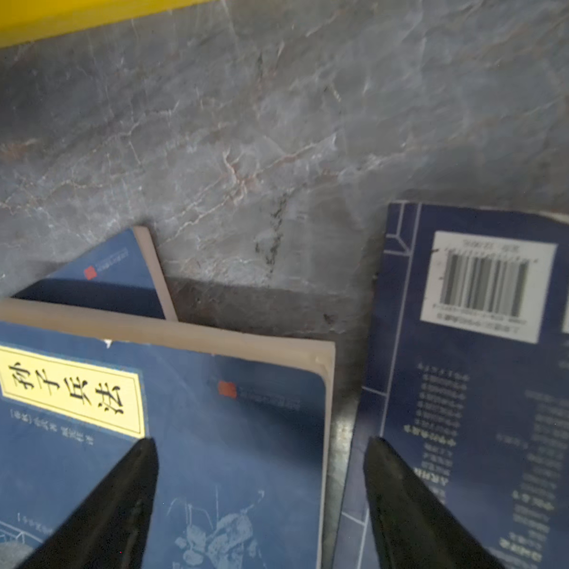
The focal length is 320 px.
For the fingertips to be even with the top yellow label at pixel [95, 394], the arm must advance 1.8 inches.
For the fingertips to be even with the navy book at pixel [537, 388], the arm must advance 0.5 inches.
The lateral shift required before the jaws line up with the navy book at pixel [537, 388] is 3.5 inches to the right.
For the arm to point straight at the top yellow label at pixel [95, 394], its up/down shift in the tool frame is 0.9 inches down.
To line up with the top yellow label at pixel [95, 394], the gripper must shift left.
